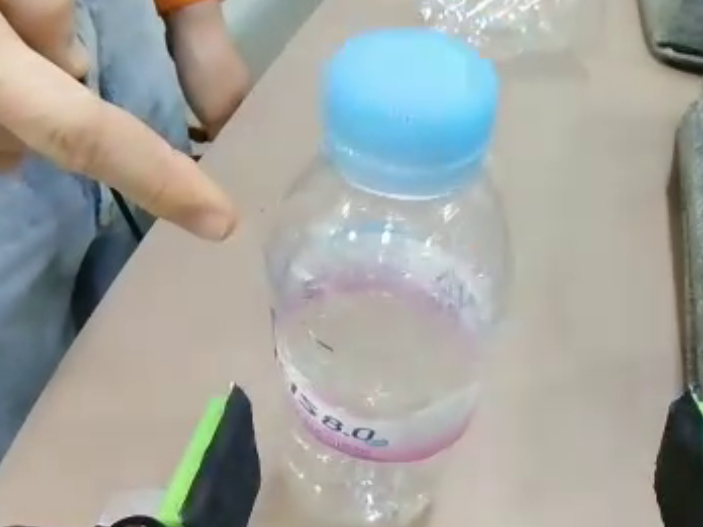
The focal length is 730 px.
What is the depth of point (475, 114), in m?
0.125
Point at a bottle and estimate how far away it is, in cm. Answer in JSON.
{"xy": [388, 241], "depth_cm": 13.6}
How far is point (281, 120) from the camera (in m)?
0.394
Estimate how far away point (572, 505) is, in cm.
24.1
